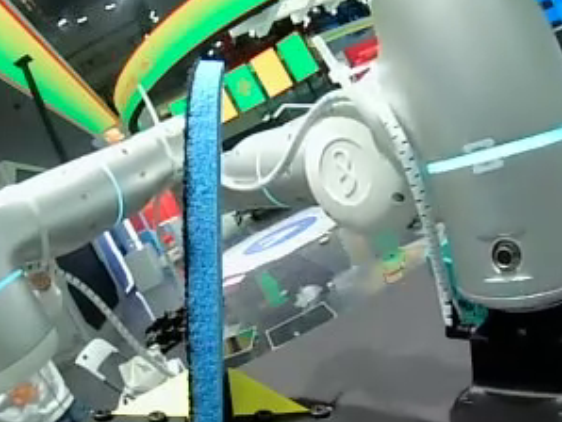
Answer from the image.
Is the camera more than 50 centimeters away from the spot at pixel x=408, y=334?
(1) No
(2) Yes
(2) Yes

